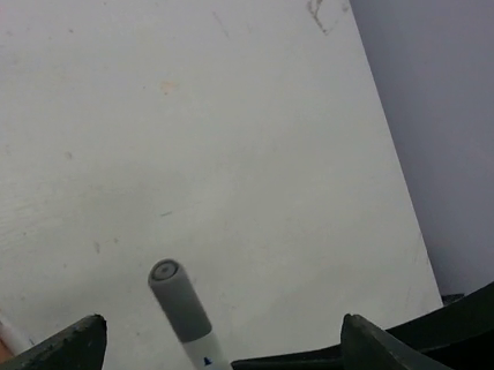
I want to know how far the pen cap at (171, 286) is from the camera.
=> The pen cap at (171, 286) appears at a camera distance of 5.5 inches.
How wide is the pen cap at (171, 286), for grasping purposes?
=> The width across the pen cap at (171, 286) works out to 0.4 inches.
